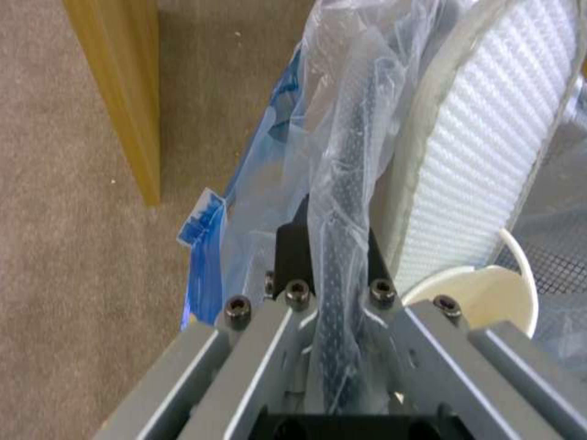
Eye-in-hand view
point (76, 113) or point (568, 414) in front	point (568, 414)
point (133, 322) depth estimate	18.5 in
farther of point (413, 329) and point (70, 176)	point (70, 176)
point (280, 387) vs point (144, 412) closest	point (144, 412)
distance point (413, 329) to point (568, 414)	1.3 in
